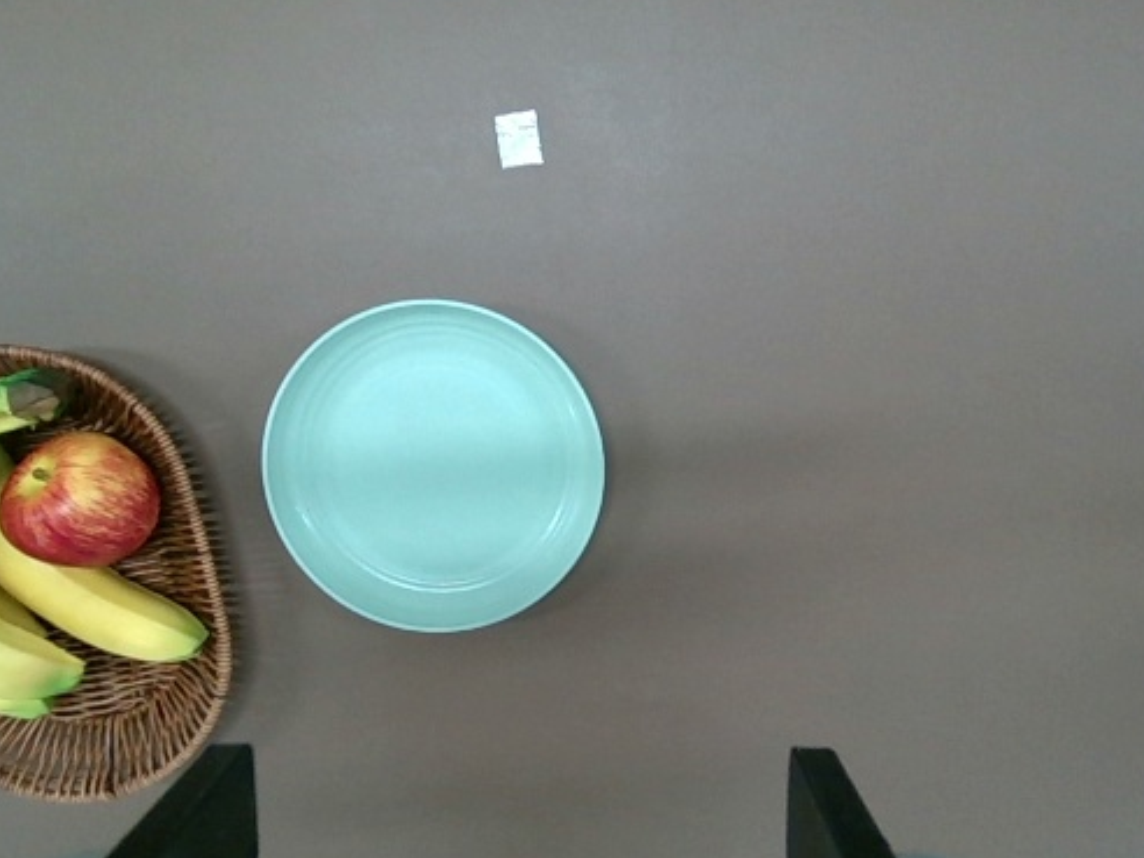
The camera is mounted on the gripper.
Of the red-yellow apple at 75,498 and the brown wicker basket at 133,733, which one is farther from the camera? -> the brown wicker basket
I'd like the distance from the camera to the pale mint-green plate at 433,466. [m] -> 0.546 m
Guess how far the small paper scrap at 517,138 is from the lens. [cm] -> 51.7 cm
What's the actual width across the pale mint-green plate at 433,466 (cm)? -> 19.9 cm
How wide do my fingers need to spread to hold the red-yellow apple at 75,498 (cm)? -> 7.7 cm
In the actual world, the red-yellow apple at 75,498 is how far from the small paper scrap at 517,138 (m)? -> 0.310 m
